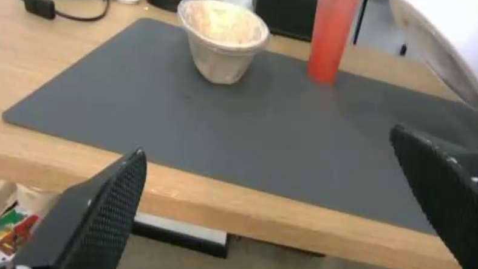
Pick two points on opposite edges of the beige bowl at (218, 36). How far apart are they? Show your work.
Physical size ≈ 15.0 cm
Edges: (179, 4), (250, 62)
Apparent size = √((250 − 179)² + (62 − 4)²) = 92 px
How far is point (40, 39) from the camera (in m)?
0.482
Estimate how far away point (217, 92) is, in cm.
46.3
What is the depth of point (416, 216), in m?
0.326
